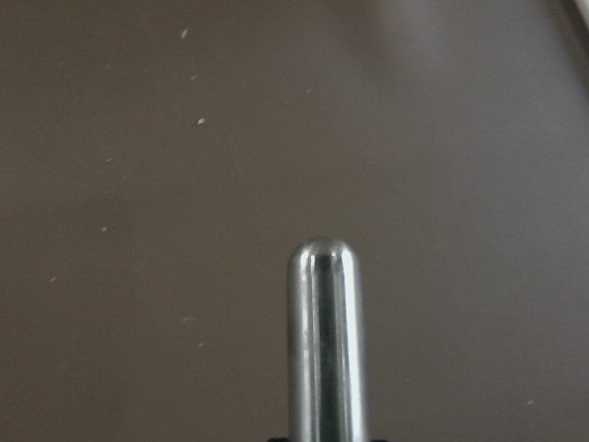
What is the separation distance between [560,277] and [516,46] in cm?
21.1

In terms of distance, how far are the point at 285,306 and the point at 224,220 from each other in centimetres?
7.2

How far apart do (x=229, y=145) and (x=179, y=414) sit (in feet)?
0.60

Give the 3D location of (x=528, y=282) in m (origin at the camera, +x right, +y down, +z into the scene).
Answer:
(0.174, 0.046, 0.341)

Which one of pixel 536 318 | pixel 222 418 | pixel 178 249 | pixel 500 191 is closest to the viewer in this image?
pixel 222 418

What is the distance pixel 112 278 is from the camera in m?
0.29

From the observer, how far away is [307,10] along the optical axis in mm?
393

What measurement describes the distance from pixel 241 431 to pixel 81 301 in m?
0.13

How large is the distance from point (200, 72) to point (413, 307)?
9.33 inches

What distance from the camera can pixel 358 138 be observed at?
35.9 cm

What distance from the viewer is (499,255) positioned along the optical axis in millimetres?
345

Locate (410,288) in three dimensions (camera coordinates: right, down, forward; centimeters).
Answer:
(8.2, 4.8, 32.6)

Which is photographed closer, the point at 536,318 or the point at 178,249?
the point at 178,249

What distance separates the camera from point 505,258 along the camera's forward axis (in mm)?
344

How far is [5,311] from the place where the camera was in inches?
10.93

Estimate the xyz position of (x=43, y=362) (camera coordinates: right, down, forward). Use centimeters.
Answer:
(-14.8, 8.3, 27.3)

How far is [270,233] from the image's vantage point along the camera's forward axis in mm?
322

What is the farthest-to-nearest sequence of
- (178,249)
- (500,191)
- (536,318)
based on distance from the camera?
(500,191) > (536,318) > (178,249)

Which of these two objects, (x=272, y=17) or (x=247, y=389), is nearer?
(x=247, y=389)

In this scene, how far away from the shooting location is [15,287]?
28.3cm

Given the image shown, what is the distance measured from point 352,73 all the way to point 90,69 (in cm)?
20.1

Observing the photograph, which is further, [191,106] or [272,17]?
[272,17]

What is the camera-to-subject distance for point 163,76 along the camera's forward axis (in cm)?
35.0
